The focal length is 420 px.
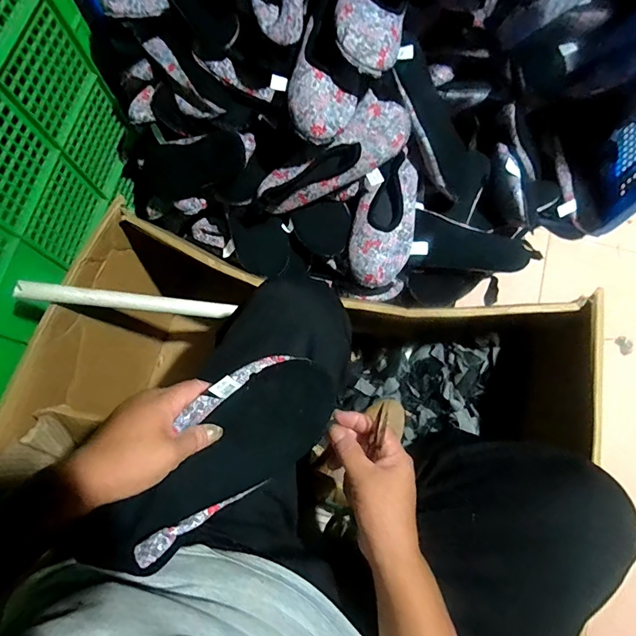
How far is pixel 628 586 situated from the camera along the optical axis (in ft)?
3.348

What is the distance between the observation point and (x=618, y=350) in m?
0.852

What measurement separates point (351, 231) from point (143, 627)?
562 mm

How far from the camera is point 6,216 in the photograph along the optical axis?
60.0 centimetres

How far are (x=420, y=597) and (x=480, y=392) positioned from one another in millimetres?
475

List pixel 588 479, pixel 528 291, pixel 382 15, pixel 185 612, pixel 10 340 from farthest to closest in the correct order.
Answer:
pixel 528 291 > pixel 10 340 > pixel 382 15 > pixel 588 479 > pixel 185 612

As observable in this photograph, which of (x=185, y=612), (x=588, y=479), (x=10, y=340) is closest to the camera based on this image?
(x=185, y=612)

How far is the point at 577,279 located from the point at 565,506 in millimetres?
623

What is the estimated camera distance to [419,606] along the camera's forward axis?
327 millimetres

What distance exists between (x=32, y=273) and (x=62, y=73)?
31.3 centimetres

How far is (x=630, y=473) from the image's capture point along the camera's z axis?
0.877 meters

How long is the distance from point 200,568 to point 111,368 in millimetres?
455

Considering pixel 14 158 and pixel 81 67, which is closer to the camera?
pixel 14 158

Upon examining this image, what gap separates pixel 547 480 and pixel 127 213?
653 millimetres

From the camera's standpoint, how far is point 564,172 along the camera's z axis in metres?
0.849

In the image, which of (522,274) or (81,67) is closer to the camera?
(81,67)

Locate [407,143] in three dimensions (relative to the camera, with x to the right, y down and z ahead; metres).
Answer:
(0.140, -0.273, 0.657)

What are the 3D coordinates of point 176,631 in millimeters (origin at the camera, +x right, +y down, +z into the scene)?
(-91, 203, 271)

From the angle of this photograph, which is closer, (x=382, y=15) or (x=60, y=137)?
(x=382, y=15)

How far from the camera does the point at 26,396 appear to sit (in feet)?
1.924

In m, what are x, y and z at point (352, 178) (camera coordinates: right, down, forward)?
(0.053, -0.215, 0.646)

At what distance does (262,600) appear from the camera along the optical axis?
340 millimetres

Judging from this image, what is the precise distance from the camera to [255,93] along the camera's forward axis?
0.677 meters
